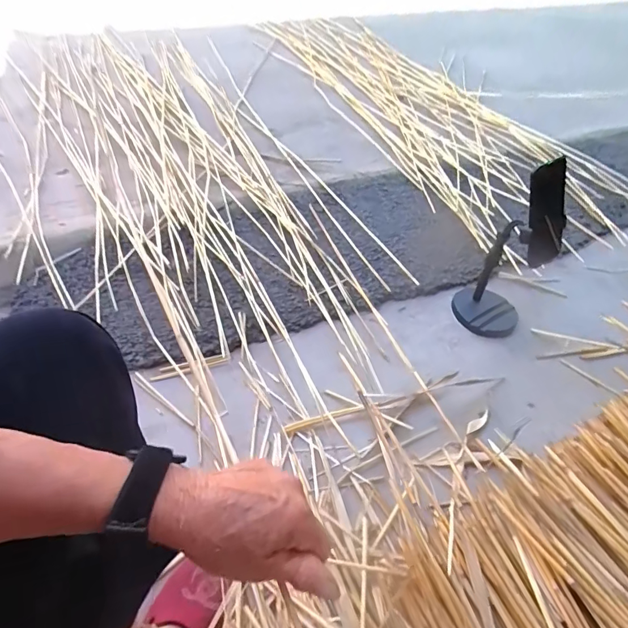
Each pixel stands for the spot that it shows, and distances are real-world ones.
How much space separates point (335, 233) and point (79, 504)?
2.773ft

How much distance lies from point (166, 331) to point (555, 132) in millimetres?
1568

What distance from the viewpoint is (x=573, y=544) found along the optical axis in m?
0.461

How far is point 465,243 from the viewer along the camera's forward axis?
1046mm

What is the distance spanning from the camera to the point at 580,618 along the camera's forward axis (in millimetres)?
414

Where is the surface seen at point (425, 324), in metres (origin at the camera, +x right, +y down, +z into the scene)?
(0.223, 0.021, 0.889)

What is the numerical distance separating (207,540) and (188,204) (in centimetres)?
91.7

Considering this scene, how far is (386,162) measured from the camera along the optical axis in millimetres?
1247

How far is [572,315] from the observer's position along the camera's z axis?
0.928m

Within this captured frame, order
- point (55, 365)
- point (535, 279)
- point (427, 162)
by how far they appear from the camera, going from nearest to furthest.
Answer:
point (55, 365) → point (535, 279) → point (427, 162)

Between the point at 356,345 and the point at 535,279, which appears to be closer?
the point at 356,345

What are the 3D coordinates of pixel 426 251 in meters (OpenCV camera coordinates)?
(0.262, -0.146, 1.037)

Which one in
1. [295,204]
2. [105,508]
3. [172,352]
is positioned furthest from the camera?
[295,204]

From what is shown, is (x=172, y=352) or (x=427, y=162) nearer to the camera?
(x=172, y=352)

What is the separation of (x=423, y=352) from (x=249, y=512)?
62.9cm

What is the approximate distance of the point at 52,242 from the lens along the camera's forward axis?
0.963 metres

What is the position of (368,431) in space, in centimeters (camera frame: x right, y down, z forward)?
(8.6, 18.6, 70.6)

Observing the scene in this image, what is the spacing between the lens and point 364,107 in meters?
1.585

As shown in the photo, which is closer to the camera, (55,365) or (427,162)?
(55,365)

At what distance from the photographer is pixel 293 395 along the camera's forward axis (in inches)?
29.45

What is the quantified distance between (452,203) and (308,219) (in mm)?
368

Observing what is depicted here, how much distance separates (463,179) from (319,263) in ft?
1.657

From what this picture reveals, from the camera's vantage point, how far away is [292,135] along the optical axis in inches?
56.82
